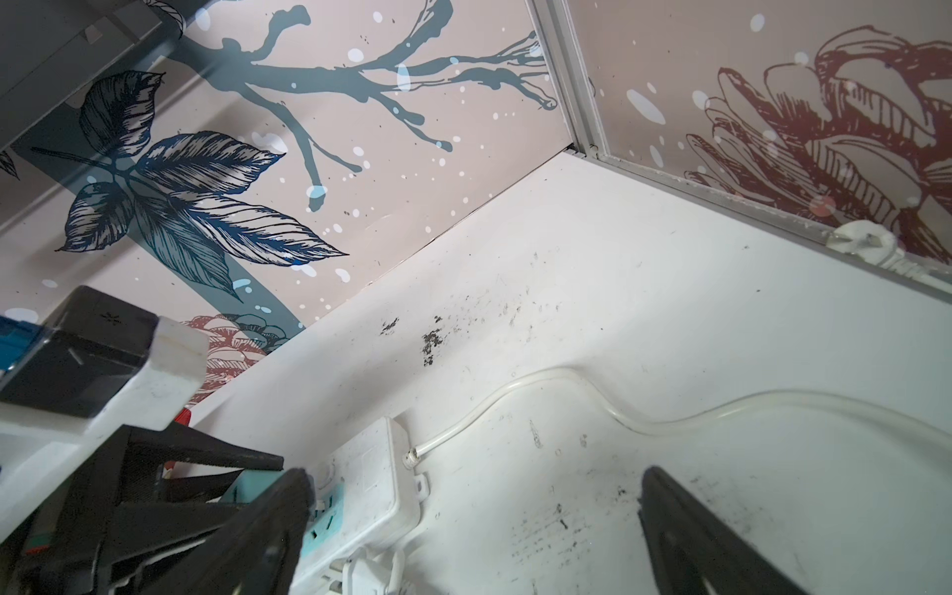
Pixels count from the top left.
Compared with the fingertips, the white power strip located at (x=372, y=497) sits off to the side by 0.068 m to the left.
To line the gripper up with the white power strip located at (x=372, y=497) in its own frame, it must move 0.132 m down.
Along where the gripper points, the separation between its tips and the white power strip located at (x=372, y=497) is 0.084 m.
